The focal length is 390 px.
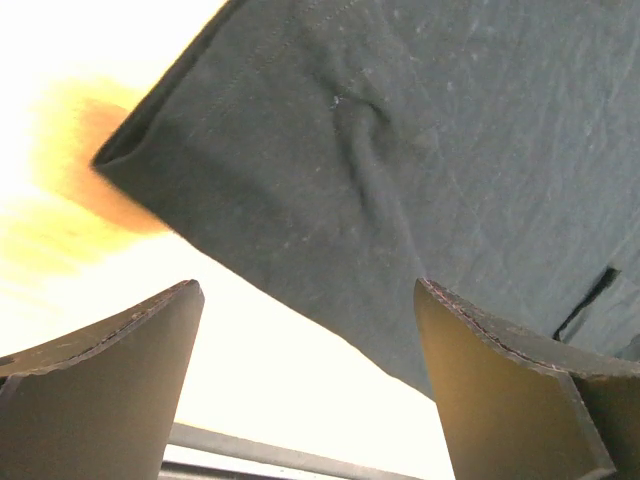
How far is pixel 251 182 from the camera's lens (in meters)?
0.18

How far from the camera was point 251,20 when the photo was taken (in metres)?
0.15

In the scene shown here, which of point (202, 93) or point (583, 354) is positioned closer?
point (583, 354)

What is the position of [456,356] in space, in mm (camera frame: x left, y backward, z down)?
(-37, -107, 30)

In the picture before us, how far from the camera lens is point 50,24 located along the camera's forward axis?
12.4cm

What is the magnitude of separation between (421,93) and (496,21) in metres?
0.06

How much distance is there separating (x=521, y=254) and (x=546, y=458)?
10.43 inches

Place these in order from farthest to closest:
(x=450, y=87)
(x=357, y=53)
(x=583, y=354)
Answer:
1. (x=450, y=87)
2. (x=357, y=53)
3. (x=583, y=354)

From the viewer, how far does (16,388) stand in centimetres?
6.1

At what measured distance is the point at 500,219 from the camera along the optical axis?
27.4 centimetres

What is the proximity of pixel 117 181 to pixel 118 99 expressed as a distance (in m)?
0.03

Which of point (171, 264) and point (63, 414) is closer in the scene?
point (63, 414)

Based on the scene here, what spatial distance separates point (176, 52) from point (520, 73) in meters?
0.19

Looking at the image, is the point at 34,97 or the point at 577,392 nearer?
the point at 577,392

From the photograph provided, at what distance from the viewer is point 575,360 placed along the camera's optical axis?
7.2 centimetres

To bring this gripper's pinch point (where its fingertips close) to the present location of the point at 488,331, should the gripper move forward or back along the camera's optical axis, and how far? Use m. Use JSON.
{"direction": "back", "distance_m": 0.057}

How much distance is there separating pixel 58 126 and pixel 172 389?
0.10 meters

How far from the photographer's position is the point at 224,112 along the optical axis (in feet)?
0.52

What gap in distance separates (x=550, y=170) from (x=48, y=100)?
0.970 ft

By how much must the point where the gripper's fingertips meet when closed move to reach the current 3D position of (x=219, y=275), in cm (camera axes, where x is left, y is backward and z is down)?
(4.4, -4.1, -0.2)

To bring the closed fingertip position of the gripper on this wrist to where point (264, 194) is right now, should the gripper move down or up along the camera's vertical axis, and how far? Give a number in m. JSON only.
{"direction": "up", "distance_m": 0.040}

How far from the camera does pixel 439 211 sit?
0.794ft

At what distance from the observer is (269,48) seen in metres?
0.16

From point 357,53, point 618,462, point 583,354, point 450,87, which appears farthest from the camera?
point 450,87

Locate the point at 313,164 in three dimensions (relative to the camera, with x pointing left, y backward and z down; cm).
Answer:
(0.4, -18.8, -3.9)

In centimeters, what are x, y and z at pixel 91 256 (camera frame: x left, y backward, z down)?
(9.5, -15.9, 0.4)

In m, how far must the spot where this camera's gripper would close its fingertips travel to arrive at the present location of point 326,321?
0.09
